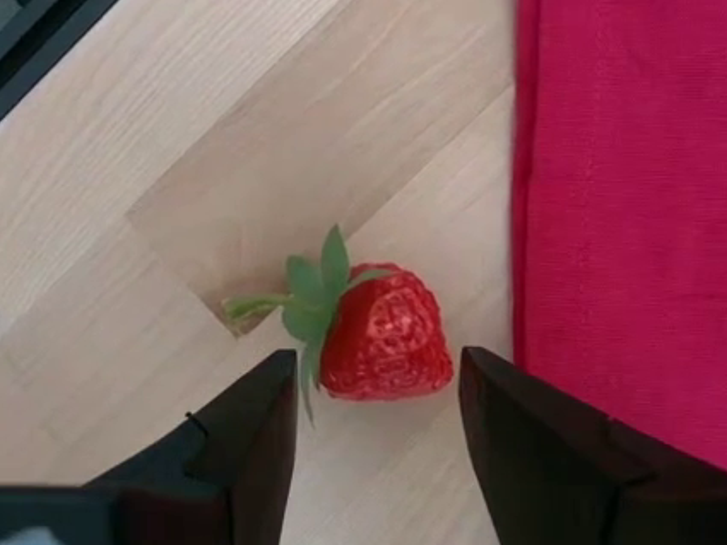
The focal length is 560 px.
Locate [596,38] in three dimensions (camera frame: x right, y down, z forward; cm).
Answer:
(5.5, -5.6, 13.6)

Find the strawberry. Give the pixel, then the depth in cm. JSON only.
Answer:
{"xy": [382, 332], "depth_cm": 10.7}

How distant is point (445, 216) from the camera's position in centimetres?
14.0

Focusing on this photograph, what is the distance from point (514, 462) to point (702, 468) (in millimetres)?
25

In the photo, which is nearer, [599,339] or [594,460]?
[594,460]

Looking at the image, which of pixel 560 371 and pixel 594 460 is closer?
pixel 594 460

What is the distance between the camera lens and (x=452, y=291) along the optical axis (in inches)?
5.49

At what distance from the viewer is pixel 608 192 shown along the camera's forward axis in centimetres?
13.5

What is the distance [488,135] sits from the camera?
0.140 meters

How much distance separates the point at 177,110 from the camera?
143mm

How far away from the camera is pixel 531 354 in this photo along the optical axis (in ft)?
0.439

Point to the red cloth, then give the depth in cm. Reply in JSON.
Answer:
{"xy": [698, 190], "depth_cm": 13.5}

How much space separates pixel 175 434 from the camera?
0.221 feet

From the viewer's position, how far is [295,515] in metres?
0.140

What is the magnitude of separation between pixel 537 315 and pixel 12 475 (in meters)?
0.145

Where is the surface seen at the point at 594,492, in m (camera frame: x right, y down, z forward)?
(0.025, 0.024, 0.063)

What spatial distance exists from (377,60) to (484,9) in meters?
0.029

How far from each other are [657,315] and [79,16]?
166 millimetres
